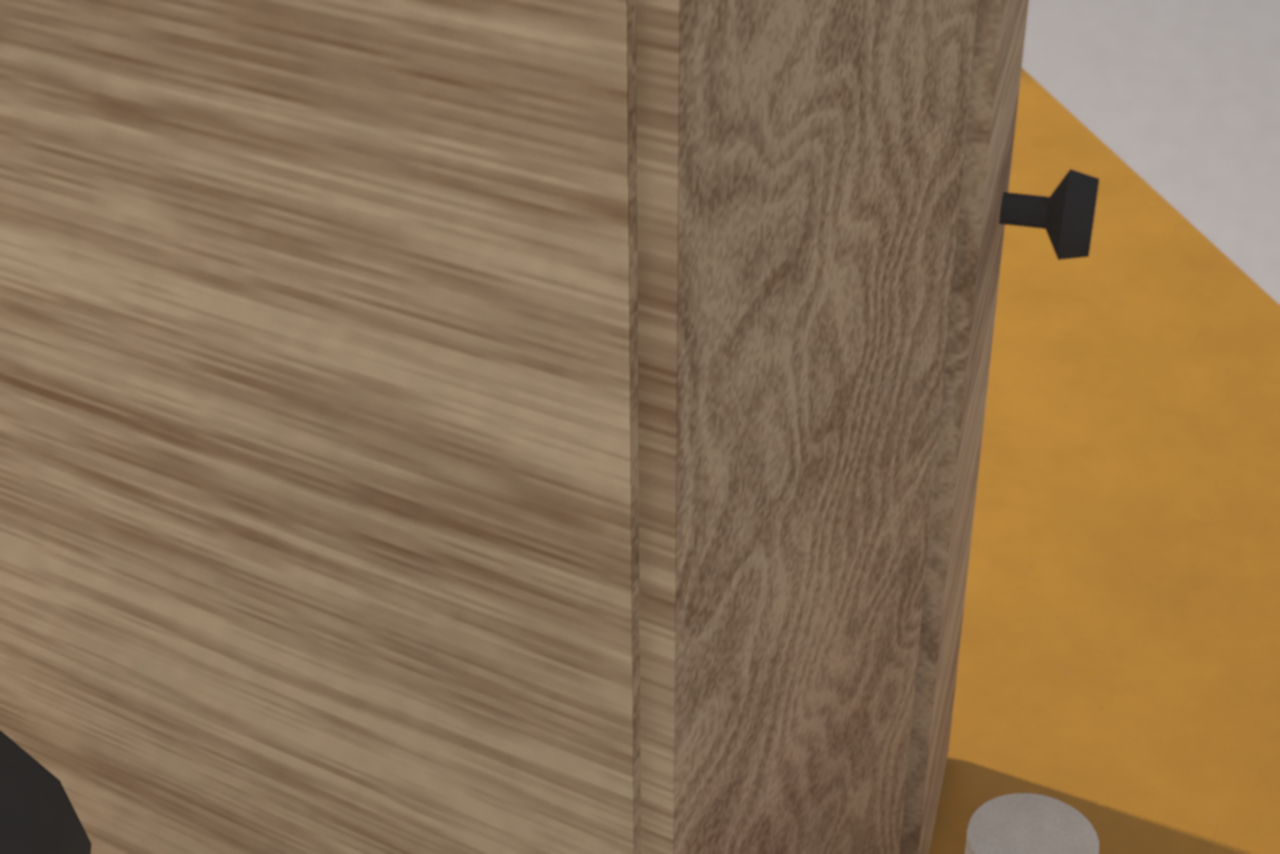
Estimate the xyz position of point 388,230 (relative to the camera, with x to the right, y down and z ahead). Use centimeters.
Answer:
(-5.1, -4.0, 39.7)

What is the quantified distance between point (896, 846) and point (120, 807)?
9.58 inches

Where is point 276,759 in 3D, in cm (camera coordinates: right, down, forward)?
(-9.5, 8.6, 50.7)

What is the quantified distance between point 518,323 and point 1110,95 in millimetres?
3352

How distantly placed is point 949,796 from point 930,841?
0.033 meters

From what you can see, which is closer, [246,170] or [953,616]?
[246,170]

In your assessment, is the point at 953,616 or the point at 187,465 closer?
the point at 187,465

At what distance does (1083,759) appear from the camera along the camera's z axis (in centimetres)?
75.4

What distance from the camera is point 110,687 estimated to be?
531 millimetres

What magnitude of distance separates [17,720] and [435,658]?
175 millimetres

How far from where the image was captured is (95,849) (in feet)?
1.892

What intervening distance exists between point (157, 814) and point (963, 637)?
0.383 m

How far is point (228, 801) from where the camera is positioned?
0.528 metres

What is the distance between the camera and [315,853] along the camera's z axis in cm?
51.9

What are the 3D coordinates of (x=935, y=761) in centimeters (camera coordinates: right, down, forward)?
(10.1, 11.4, 66.5)

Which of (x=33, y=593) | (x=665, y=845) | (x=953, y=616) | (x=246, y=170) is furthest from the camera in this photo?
(x=953, y=616)

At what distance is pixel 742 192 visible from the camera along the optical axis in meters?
0.386

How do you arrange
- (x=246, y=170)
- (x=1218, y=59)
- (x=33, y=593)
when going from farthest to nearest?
(x=1218, y=59), (x=33, y=593), (x=246, y=170)

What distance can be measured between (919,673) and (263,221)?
27.5cm

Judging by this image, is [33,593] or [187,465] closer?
[187,465]

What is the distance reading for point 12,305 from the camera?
0.472 m

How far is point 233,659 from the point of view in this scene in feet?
1.625

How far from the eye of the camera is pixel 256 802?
20.52 inches
